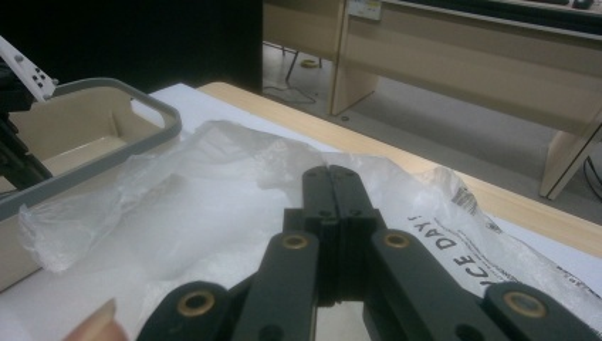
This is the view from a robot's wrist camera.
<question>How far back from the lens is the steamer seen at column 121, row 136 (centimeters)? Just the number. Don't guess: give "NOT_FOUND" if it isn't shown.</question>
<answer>NOT_FOUND</answer>
<question>So how far away from us is the bag seen at column 198, row 198 in this picture (centimeters)? Just the number. Don't guess: give "NOT_FOUND" if it isn't shown.</question>
<answer>37.4</answer>
